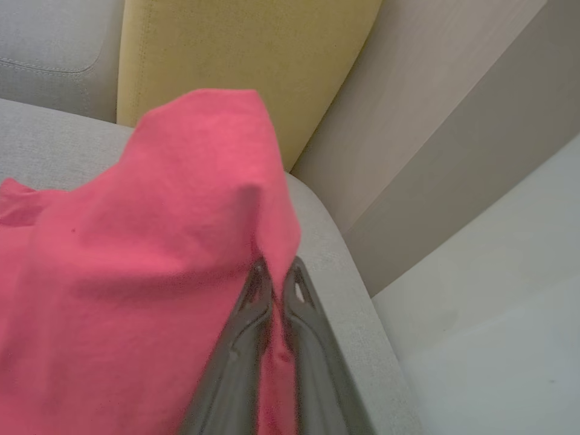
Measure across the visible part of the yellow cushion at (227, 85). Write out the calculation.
Actual span ≈ 32.3 cm
Endpoints: (118, 85), (341, 85)
Apparent span = 341 − 118 = 223 px
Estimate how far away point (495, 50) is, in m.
0.287
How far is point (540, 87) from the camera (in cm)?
31.5
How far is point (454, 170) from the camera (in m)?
0.401
